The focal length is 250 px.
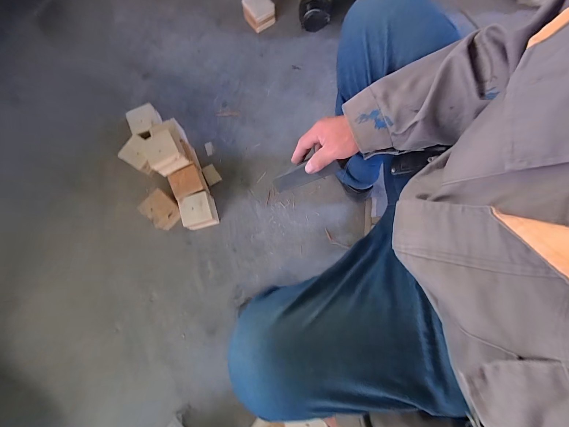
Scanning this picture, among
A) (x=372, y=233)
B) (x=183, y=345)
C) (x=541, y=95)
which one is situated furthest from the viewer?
(x=183, y=345)

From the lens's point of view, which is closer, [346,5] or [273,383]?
[273,383]

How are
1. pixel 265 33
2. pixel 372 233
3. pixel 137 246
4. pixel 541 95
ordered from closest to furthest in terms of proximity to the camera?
1. pixel 541 95
2. pixel 372 233
3. pixel 137 246
4. pixel 265 33

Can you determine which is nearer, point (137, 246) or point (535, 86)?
point (535, 86)

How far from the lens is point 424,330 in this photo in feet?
0.977

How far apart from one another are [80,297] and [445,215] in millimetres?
1076

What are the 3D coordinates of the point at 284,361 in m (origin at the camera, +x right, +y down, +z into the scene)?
(0.000, 0.158, 0.264)

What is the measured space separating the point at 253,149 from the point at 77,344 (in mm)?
885

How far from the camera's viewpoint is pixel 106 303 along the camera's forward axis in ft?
2.726

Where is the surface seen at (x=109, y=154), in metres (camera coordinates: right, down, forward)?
(-0.633, -0.213, 0.897)

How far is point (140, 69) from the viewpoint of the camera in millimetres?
927

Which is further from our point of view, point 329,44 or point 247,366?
point 329,44

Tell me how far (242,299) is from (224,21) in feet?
3.562

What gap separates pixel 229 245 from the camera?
81.9 centimetres

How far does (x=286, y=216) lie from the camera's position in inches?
32.36

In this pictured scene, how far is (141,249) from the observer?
85.7 cm

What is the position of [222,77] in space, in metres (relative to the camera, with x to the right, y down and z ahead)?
(-0.232, -0.512, 0.933)

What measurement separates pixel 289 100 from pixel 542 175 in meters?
0.837

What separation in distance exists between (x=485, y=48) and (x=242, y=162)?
0.692 m

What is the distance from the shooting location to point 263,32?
38.36 inches

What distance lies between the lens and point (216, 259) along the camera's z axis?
812 millimetres

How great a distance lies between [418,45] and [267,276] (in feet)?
2.173

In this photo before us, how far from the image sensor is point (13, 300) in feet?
2.652
